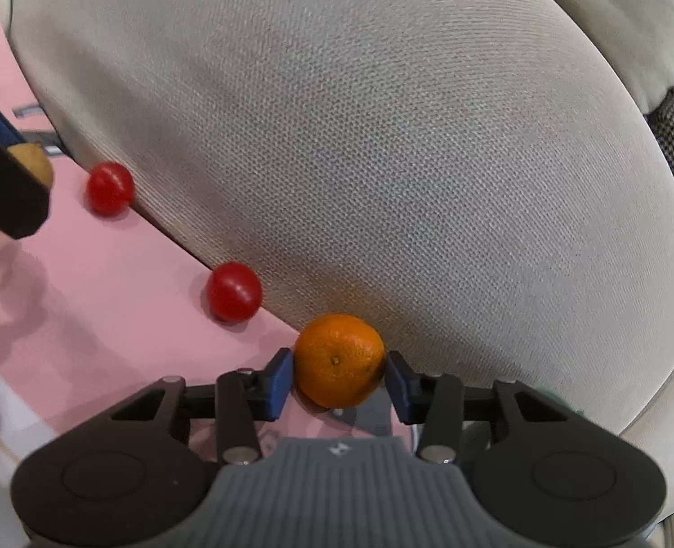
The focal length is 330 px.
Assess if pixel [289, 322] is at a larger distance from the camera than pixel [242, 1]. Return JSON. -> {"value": true}
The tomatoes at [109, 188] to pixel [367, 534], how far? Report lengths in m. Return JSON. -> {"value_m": 0.165}
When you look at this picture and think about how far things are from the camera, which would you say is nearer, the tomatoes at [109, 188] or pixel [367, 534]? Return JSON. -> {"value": "pixel [367, 534]"}
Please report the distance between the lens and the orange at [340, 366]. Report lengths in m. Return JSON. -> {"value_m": 0.129}
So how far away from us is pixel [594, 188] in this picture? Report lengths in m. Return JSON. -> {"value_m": 0.134}
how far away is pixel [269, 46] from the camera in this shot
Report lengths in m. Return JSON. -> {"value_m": 0.121}
